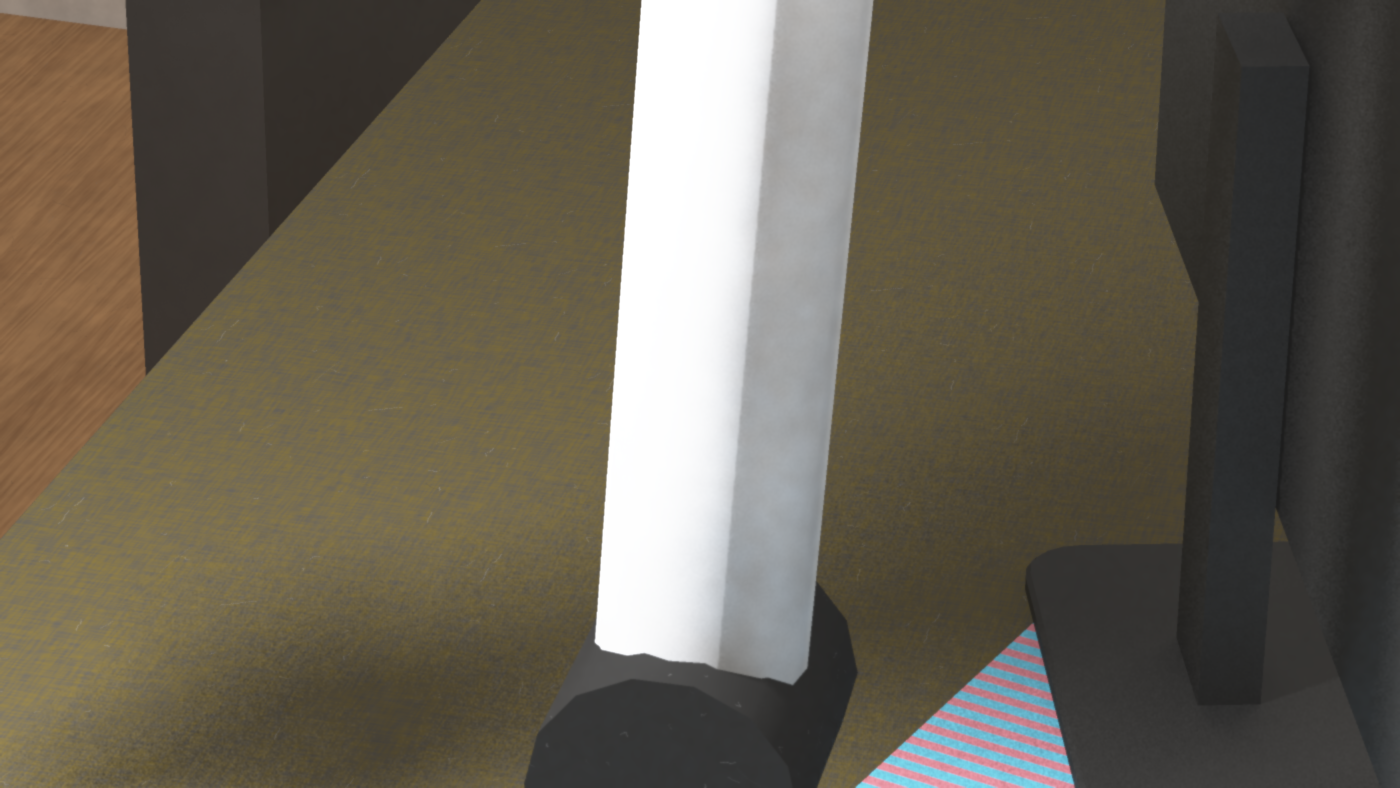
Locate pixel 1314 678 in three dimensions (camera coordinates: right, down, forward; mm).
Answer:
(245, 113, 1692)

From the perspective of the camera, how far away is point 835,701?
141.7cm

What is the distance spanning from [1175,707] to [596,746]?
37.5 cm

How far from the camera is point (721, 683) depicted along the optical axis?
135.8 cm

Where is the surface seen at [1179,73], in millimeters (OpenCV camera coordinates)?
(210, -140, 1853)

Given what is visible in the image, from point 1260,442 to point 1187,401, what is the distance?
0.320m

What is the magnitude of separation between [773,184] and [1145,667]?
0.472 meters

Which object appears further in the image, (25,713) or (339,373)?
(339,373)

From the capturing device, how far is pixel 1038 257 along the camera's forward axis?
2085 millimetres

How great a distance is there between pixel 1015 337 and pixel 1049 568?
0.250 metres

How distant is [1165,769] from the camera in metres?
1.628

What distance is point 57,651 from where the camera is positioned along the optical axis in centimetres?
172.5

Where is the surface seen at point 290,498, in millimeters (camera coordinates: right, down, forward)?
(-178, 46, 1848)

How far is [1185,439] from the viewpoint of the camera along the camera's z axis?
6.255ft

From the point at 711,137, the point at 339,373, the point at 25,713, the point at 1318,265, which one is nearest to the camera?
the point at 711,137

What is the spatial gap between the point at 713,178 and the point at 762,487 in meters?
0.108

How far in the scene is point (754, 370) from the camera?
1.316m

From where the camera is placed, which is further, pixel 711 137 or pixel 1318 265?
pixel 1318 265

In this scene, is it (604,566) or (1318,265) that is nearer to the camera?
(604,566)

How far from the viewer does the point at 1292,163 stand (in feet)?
5.155

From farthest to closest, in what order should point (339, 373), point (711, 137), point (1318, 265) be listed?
point (339, 373) > point (1318, 265) > point (711, 137)

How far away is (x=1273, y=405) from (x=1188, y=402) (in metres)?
0.326

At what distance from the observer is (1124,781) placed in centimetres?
161.9
